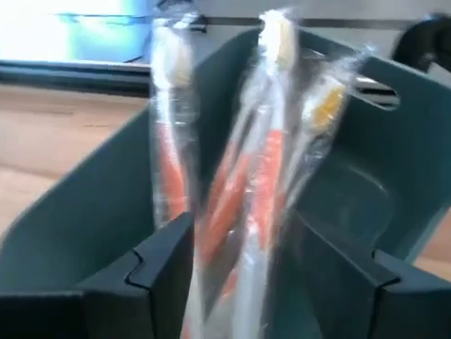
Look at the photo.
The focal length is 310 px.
| side shift to align with the teal bin at <418, 151> (centimeters) | 9.0 right |
| depth of the teal bin at <418, 151> (centimeters) | 15.2 |
| Cam-frame end effector up/down to face the teal bin at <418, 151> | up |
